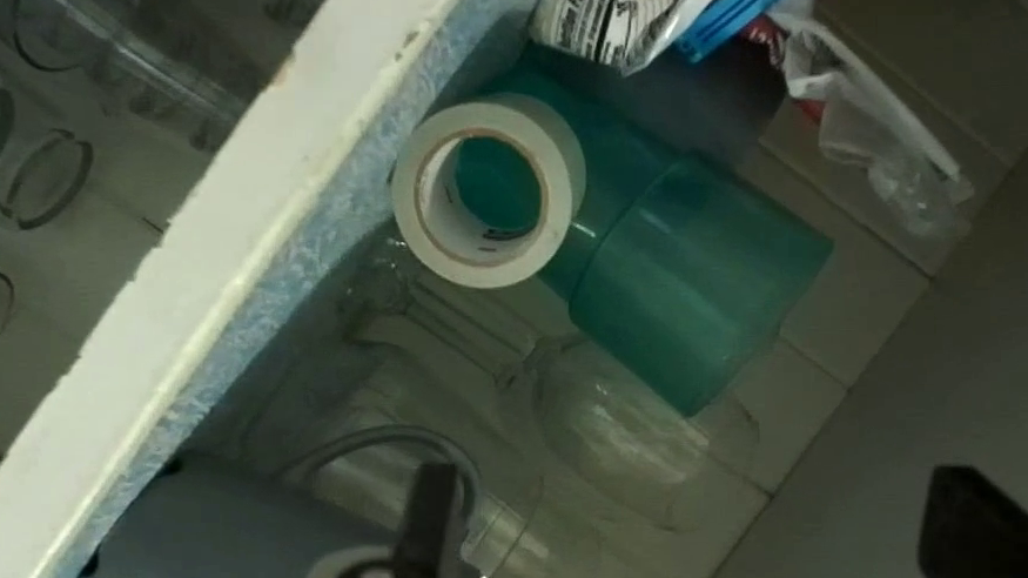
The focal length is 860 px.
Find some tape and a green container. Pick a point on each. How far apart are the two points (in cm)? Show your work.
Tape: pixel (565, 189), depth: about 26.3 cm
Green container: pixel (698, 271), depth: about 30.4 cm
Offset across the image: about 5.2 cm
Depth offset = 30.4 - 26.3 = 4.1 cm
Total distance = sqrt(offset across the image^2 + depth offset^2) = sqrt(5.2^2 + 4.1^2) = 6.6 cm
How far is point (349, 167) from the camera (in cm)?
21.5
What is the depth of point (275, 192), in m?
0.197
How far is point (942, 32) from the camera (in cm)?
51.2
